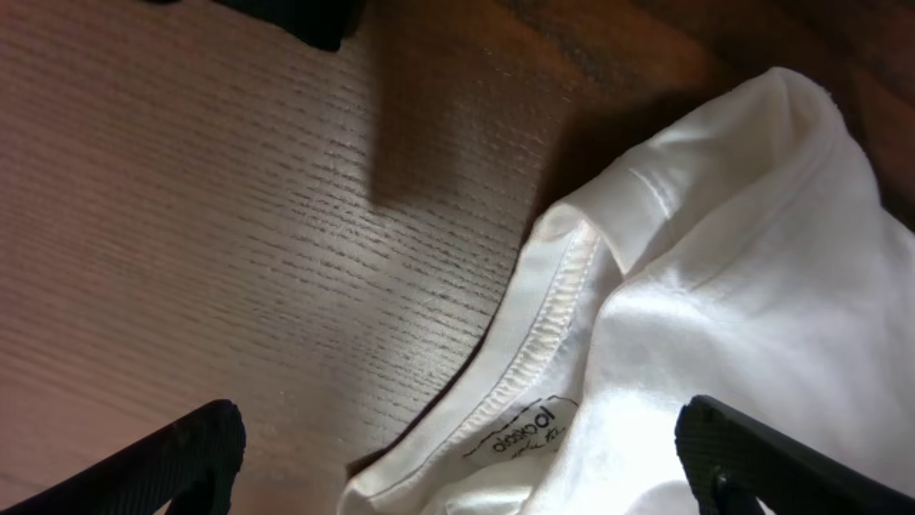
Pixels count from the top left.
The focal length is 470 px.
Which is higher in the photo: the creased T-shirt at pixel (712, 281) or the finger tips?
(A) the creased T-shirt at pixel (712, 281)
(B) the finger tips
(A) the creased T-shirt at pixel (712, 281)
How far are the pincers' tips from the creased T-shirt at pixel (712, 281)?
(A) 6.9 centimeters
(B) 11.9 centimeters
(A) 6.9 centimeters
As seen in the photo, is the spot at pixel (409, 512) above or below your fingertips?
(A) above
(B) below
(B) below
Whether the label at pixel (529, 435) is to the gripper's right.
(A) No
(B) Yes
(B) Yes
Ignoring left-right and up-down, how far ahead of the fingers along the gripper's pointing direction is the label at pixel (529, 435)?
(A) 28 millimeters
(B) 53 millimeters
(B) 53 millimeters
